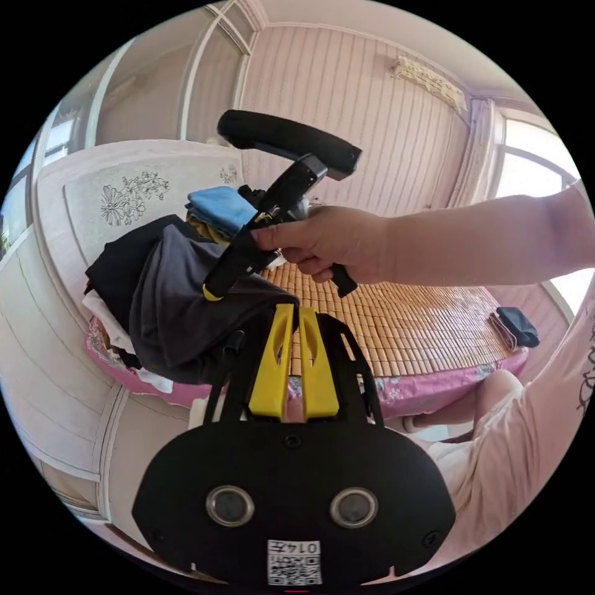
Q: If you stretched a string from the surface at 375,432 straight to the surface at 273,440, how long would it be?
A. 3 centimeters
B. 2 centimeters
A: A. 3 centimeters
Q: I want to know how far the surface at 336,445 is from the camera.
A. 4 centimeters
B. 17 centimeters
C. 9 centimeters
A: A. 4 centimeters
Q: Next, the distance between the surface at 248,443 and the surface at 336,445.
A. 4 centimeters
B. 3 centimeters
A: B. 3 centimeters
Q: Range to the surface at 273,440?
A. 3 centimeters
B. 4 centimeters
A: B. 4 centimeters
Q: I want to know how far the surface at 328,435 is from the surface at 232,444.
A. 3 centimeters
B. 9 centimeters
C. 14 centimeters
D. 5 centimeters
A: A. 3 centimeters
